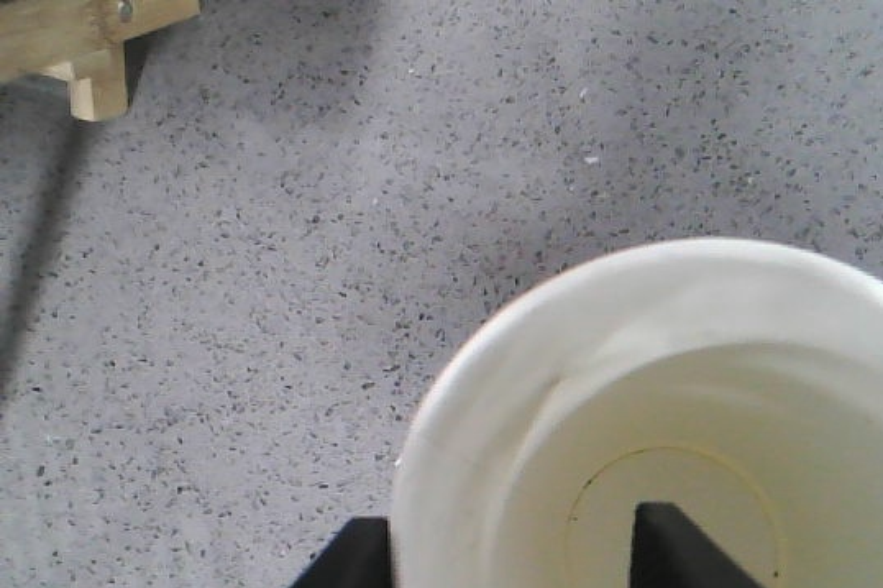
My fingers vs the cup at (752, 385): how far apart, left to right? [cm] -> 4.8 to the right
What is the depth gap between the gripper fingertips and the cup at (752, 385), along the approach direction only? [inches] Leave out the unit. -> 1.7
